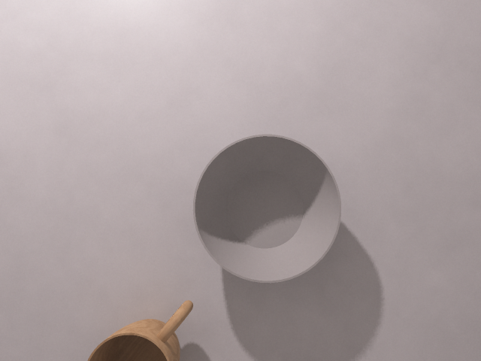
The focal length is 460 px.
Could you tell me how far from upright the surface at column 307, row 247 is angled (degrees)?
32
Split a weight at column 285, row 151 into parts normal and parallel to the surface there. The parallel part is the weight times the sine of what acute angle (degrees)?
61
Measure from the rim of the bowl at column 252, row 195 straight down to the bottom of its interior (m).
0.049
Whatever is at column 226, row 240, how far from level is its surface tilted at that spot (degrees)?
53
